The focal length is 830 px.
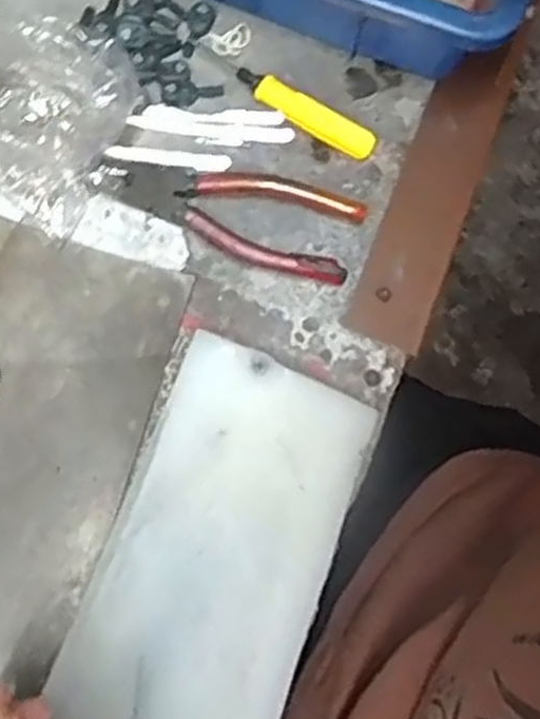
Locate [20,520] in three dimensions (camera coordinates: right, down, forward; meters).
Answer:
(-0.115, 0.070, 0.394)

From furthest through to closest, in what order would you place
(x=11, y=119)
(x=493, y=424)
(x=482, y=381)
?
1. (x=482, y=381)
2. (x=493, y=424)
3. (x=11, y=119)

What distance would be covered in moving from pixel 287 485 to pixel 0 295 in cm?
16.6

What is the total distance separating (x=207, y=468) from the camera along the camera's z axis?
398 millimetres

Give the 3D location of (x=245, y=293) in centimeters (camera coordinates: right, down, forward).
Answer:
(-1.3, -3.5, 42.7)

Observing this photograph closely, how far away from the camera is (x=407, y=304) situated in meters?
0.432

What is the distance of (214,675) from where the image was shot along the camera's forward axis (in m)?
0.380

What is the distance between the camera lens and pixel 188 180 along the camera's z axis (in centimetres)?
42.5

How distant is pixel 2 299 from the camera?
1.356 feet

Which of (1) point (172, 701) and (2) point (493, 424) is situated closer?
(1) point (172, 701)

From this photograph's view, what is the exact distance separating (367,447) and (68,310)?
0.515 ft

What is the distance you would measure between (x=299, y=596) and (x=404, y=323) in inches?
5.27

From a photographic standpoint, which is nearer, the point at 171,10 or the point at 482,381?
the point at 171,10

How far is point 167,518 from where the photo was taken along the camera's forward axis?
0.393 meters

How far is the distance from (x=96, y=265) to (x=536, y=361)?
77.9cm

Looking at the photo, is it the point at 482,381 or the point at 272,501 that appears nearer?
the point at 272,501

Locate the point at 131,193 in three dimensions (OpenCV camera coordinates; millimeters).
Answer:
(-72, -86, 423)

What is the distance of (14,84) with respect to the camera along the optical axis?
426 millimetres

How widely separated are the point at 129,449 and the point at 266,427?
65 millimetres

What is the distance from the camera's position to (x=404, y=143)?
0.452 metres

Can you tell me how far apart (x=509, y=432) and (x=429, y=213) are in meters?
0.152

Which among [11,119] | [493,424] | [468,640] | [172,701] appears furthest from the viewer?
[493,424]

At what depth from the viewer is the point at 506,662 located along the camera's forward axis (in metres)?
0.310
